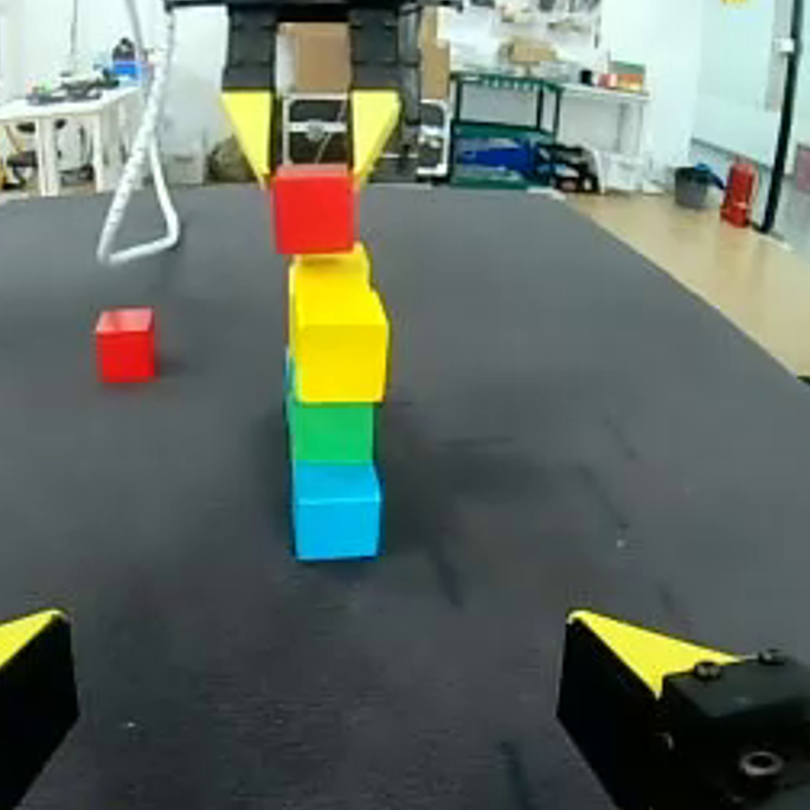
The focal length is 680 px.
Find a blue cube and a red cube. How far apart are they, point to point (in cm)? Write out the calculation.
Blue cube: at (339, 503), depth: about 23.7 cm
Red cube: at (310, 197), depth: about 24.9 cm
Difference in the image plane: about 11.2 cm
Depth difference = 24.9 - 23.7 = 1.2 cm
Total distance = sqrt(difference in the image plane^2 + depth difference^2) = sqrt(11.2^2 + 1.2^2) = 11.3 cm
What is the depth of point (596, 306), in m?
0.482
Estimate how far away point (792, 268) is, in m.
3.317
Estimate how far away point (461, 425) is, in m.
0.335
